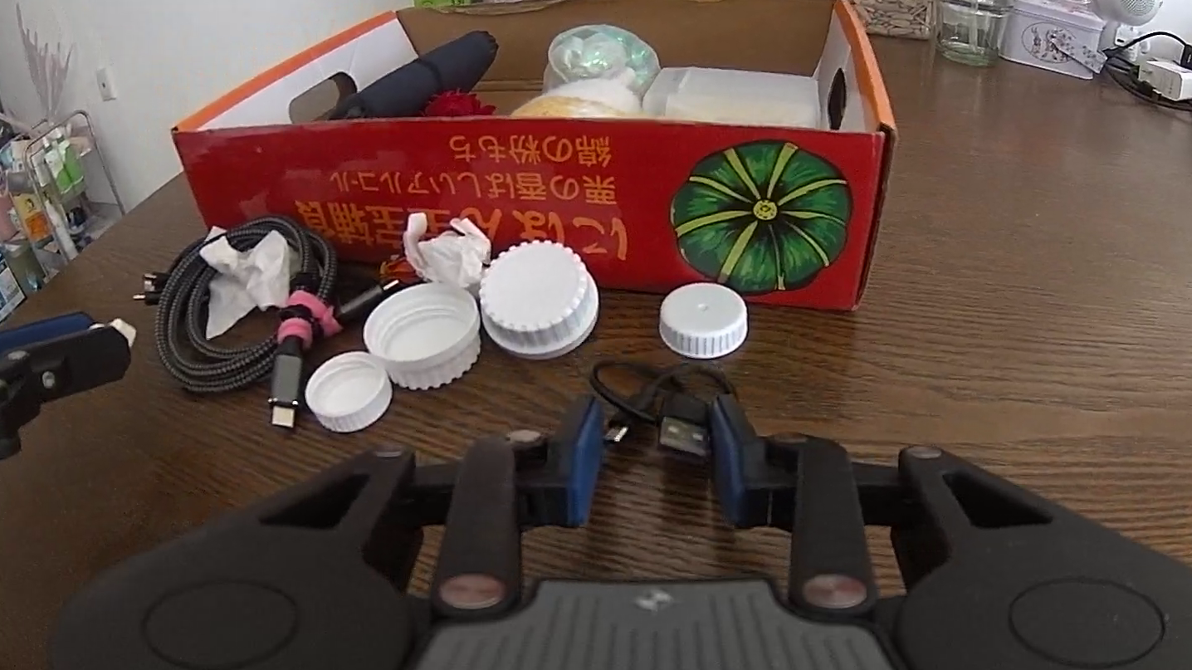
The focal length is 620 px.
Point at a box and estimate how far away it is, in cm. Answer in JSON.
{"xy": [772, 213], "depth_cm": 19.8}
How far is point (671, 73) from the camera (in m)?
0.31
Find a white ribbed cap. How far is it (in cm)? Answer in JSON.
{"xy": [703, 318], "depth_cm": 20.6}
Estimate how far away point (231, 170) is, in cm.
23.9
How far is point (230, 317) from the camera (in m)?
0.23
